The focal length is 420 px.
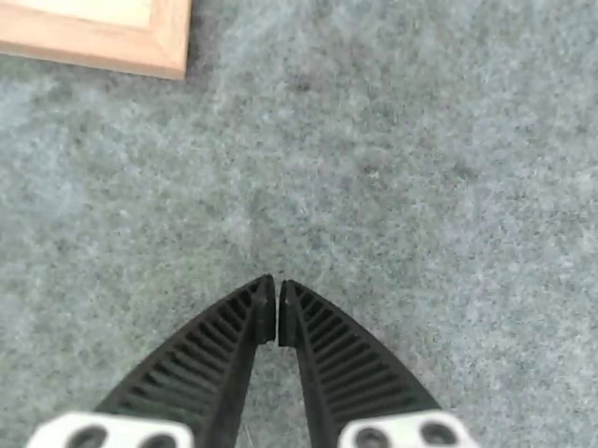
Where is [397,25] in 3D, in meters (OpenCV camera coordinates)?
(0.031, -0.069, 0.146)

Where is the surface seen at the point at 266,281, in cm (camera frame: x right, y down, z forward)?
(-1.2, 1.7, 12.2)

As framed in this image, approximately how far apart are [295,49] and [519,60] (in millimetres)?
87

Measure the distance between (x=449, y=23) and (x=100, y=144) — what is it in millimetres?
124

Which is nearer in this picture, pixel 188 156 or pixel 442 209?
pixel 188 156

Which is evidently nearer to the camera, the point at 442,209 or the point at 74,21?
the point at 74,21

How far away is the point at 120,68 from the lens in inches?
4.76

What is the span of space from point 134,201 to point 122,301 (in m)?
0.029

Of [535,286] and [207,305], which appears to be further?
[535,286]

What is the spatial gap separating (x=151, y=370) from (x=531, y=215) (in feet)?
0.466

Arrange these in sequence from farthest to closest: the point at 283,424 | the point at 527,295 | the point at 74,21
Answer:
the point at 527,295 → the point at 283,424 → the point at 74,21

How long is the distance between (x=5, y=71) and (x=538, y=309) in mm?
192

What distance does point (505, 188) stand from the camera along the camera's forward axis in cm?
15.8

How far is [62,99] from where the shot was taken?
4.68 inches

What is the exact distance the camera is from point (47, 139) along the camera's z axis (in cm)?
11.8

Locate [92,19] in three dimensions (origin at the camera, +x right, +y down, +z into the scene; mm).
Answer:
(-61, -58, 118)

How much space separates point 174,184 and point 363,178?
0.061 metres

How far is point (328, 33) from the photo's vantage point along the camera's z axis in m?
0.139

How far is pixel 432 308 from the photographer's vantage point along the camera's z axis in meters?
0.149

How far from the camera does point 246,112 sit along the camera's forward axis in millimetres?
132

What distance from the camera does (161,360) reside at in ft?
0.295

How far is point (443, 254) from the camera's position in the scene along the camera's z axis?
151 millimetres

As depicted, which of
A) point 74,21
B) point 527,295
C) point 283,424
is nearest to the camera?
point 74,21
